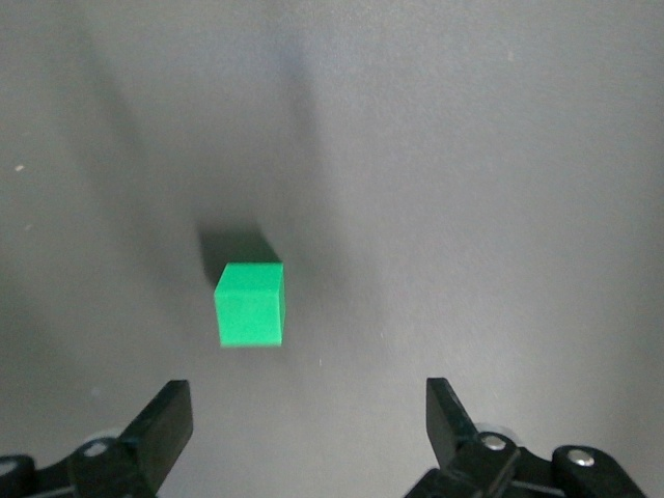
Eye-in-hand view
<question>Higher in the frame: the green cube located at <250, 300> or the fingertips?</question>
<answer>the green cube located at <250, 300></answer>
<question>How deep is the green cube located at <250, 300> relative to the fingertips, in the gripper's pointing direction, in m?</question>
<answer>roughly 0.058 m</answer>
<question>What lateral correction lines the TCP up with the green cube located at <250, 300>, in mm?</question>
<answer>left: 36 mm</answer>
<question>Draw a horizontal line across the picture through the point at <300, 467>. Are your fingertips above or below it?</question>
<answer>above</answer>
